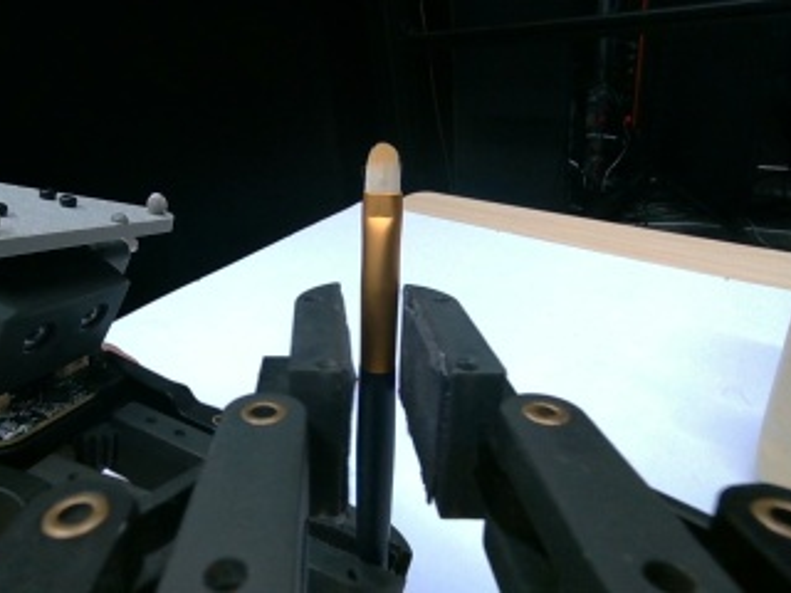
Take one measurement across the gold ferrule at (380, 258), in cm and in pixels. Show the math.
Physical size ~ 3.0 cm
Edge pixels: (377, 372), (383, 196)
Size in the image = sqrt((383 - 377)**2 + (372 - 196)**2) = 176 px
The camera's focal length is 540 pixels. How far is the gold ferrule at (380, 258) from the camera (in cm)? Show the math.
Depth = focal length * physical size / size in the image = 540 * 3.0 / 176 = 9.2 cm
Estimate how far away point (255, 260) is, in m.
0.59
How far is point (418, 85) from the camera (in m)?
1.51
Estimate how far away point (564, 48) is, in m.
1.40
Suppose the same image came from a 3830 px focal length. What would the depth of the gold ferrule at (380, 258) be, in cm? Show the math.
Depth = focal length * physical size / size in the image = 3830 * 3.0 / 176 = 65.3 cm
